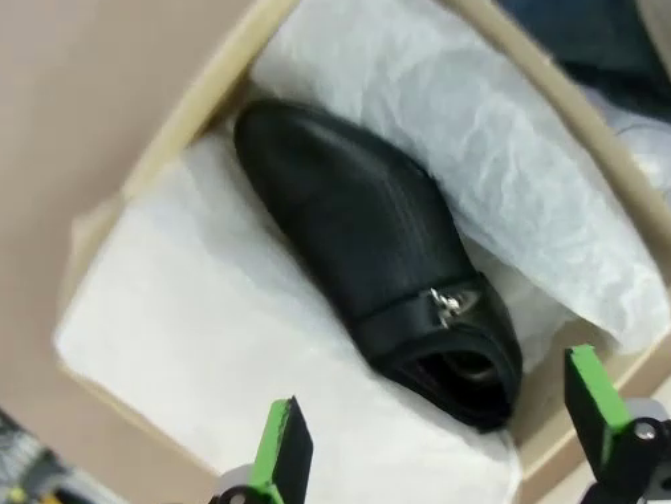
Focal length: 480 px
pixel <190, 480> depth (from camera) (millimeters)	439
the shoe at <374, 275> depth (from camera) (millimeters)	270
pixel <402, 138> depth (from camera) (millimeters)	275
